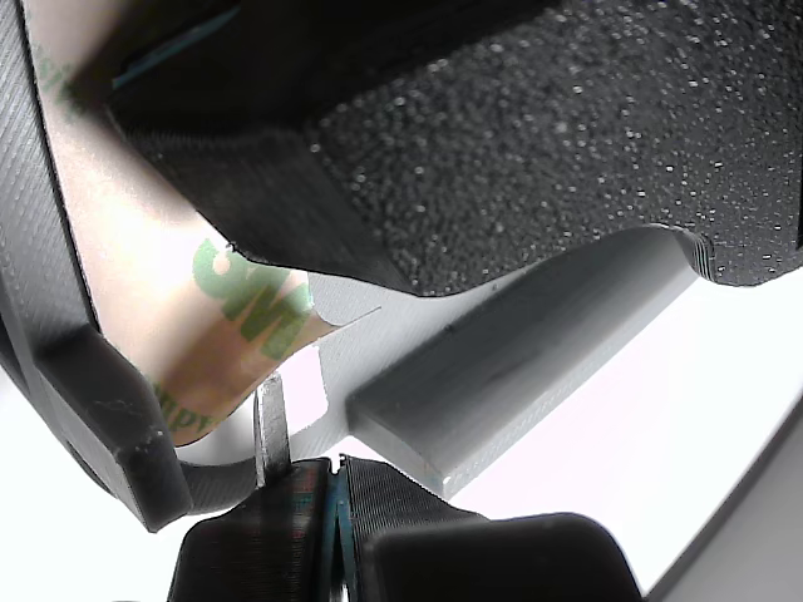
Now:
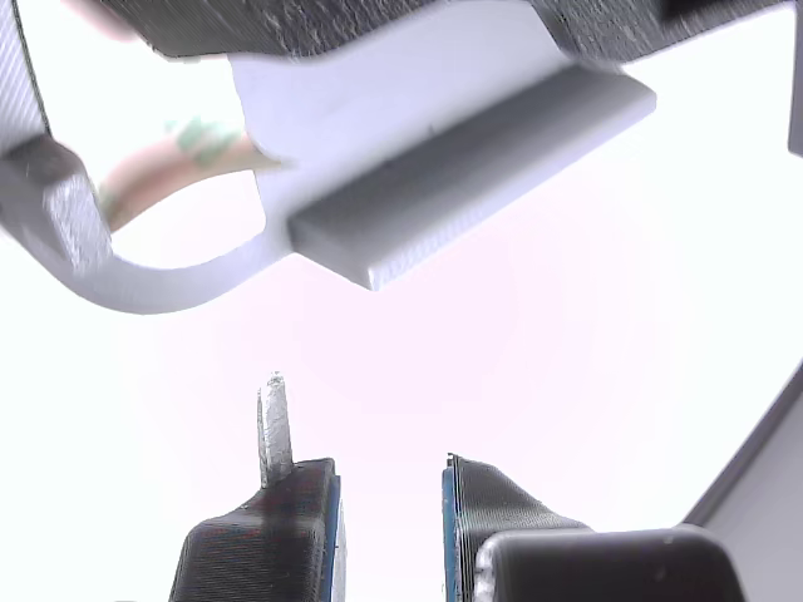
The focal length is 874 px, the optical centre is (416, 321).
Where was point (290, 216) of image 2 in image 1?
[350, 395]
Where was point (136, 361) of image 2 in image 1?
hidden
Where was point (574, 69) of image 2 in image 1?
hidden
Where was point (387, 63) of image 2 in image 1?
hidden
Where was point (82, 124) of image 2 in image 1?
[135, 316]
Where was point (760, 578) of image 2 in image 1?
out of view
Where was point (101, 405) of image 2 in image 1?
[120, 552]
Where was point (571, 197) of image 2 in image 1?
hidden
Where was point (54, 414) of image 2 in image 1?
[72, 563]
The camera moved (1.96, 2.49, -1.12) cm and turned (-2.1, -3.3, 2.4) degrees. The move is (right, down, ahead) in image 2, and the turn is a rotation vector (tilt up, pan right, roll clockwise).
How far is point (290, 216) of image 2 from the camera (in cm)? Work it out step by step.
Same point in image 1: (350, 395)
Lens distortion: small
Without the rotation = (350, 395) rotated by (2.1, 3.3, -2.4) degrees = (403, 364)
Disparity in y = 364 - 216 = 148 px
Pixels from centre = 364 - 321 = 43 px
Depth = (focal length * move down - pixels from centre * move ahead) / disparity = (874 * 2.49 - 43 * (-1.12)) / 148 = (2176.26 - (-48.16)) / 148 = 2224.42 / 148 = 15.0 cm
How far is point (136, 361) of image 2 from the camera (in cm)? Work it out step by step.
Same point in image 1: hidden, so can't triangulate
Depth ≈ 17.8 cm
